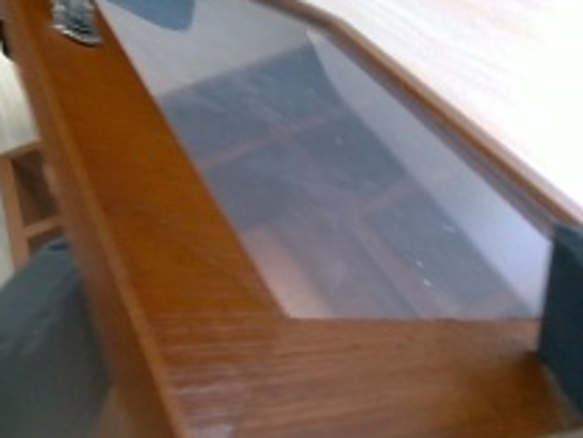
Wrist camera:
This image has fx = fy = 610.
Could you estimate how far the spot at pixel (573, 140) is from the camera?

Around 13.4 inches.

Could you estimate how far the spot at pixel (576, 132) is from the camera?

Around 13.6 inches.

Could you estimate how far the spot at pixel (570, 79) is from the camera?

Around 15.0 inches.

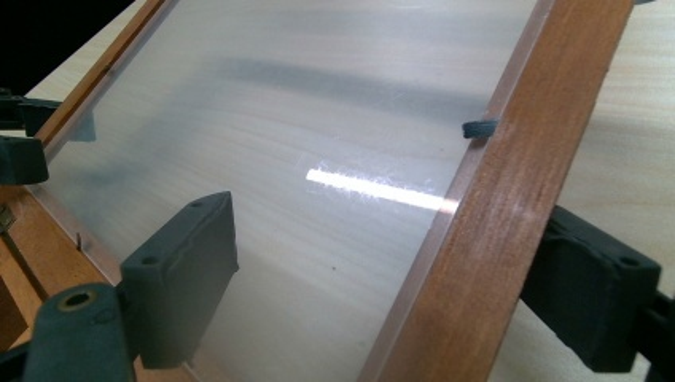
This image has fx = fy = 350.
Could you estimate how far the spot at pixel (430, 320) is from the camera?

Around 2.7 inches.

Could you estimate how far the pane at (303, 120) is from the camera?

Around 8.5 inches.

Could you estimate how far the spot at pixel (441, 172) is from the camera?

Around 6.3 inches.

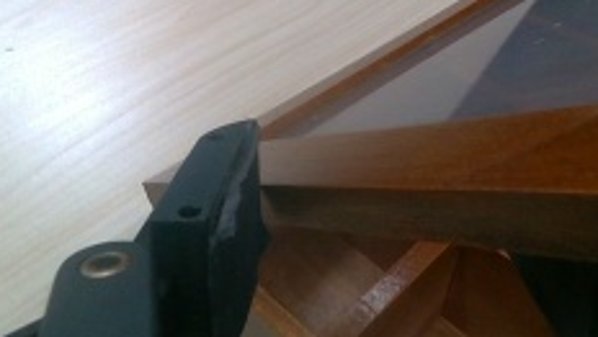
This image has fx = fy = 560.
Could you estimate how far the spot at pixel (112, 21) is from the camera?

Around 13.8 inches.

Could you estimate how far the spot at pixel (96, 325) is from the camera?

Around 2.3 inches.

Could you estimate how far the spot at pixel (127, 96) is from the camera?

Around 11.7 inches.

